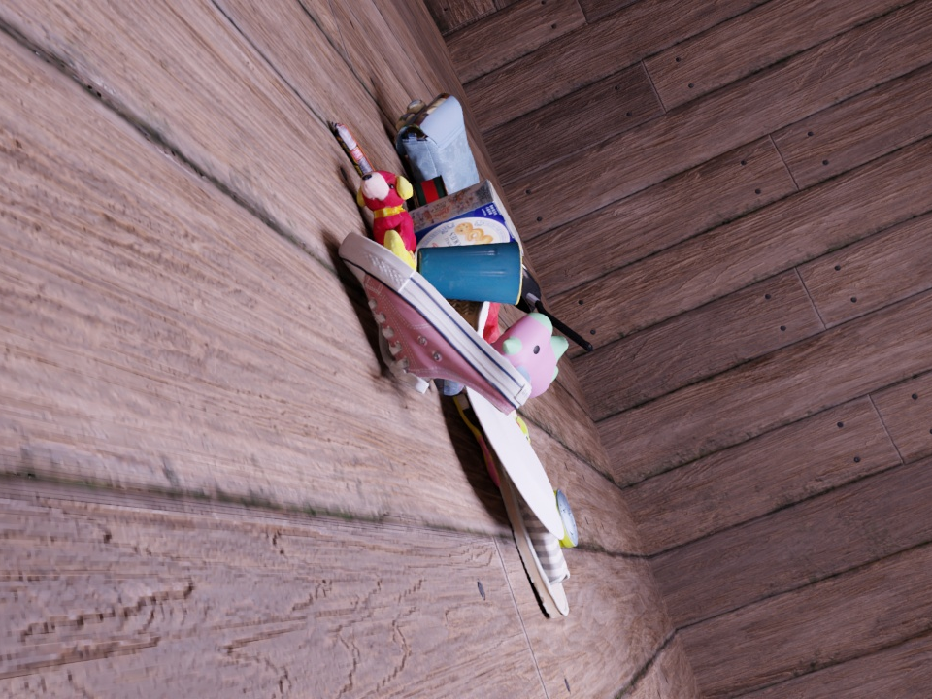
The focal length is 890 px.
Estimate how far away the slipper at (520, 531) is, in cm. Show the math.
Edges: (485, 436), (548, 616)
Actual size parallel to the image plane ~ 25.3 cm
Apparent size = sqrt((548 - 485)**2 + (616 - 436)**2) = 191 px
Depth = focal length * actual size / apparent size = 890 * 25.3 / 191 = 117.9 cm
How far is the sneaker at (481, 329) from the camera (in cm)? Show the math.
Edges: (495, 305), (446, 396)
Actual size parallel to the image plane ~ 12.8 cm
Apparent size = sqrt((495 - 446)**2 + (396 - 305)**2) = 103 px
Depth = focal length * actual size / apparent size = 890 * 12.8 / 103 = 110.6 cm
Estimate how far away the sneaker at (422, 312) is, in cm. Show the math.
Edges: (340, 245), (508, 414)
Actual size parallel to the image plane ~ 23.6 cm
Apparent size = sqrt((508 - 340)**2 + (414 - 245)**2) = 238 px
Depth = focal length * actual size / apparent size = 890 * 23.6 / 238 = 88.3 cm
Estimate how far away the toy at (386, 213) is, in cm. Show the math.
Edges: (393, 173), (400, 259)
Actual size parallel to the image plane ~ 10.2 cm
Apparent size = sqrt((400 - 393)**2 + (259 - 173)**2) = 86 px
Depth = focal length * actual size / apparent size = 890 * 10.2 / 86 = 105.6 cm
